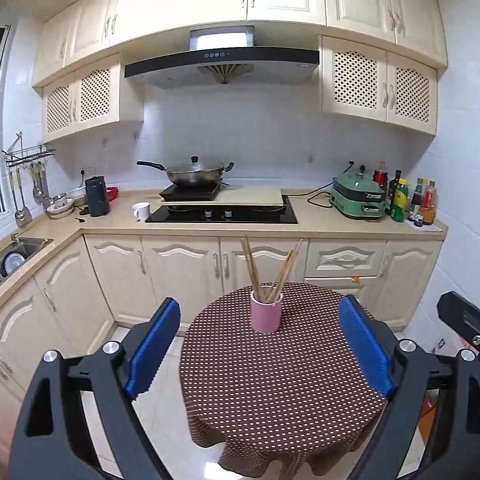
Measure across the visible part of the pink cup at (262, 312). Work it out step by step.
Physical span ≈ 7.8 cm
Edges: (250, 312), (281, 313)
Apparent span = √((281 − 250)² + (313 − 312)²) = 31 px
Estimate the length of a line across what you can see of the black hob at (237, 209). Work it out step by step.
Physical span ≈ 73.4 cm
Edges: (158, 208), (293, 210)
Apparent span = √((293 − 158)² + (210 − 208)²) = 135 px
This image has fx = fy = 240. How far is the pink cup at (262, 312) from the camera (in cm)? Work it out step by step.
Depth = focal length × physical span ÷ apparent span = 240 × 7.8 ÷ 31 = 60.4 cm
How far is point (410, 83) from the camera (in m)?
0.89
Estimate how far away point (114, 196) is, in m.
1.42
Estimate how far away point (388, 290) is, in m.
1.16
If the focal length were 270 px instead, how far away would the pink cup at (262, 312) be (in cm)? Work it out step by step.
Depth = focal length × physical span ÷ apparent span = 270 × 7.8 ÷ 31 = 67.9 cm
